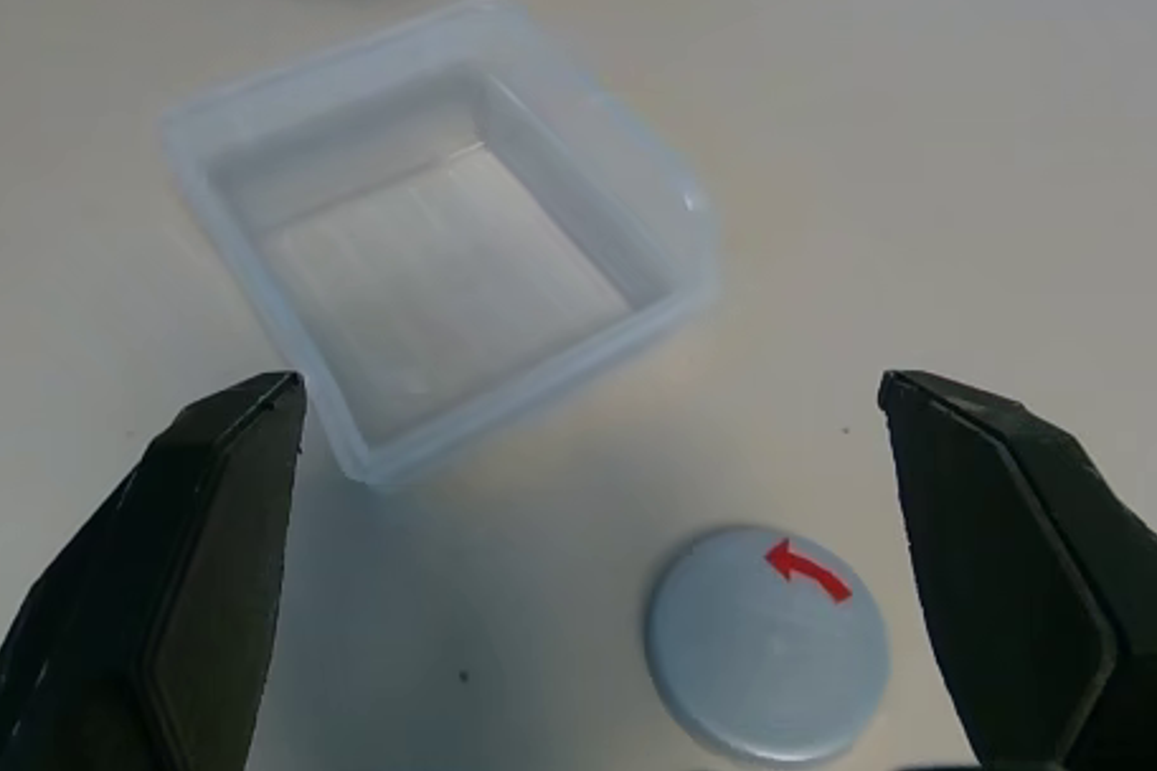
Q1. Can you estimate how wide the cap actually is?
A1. approx. 5.4cm

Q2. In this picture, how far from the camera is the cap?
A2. approx. 21.8cm

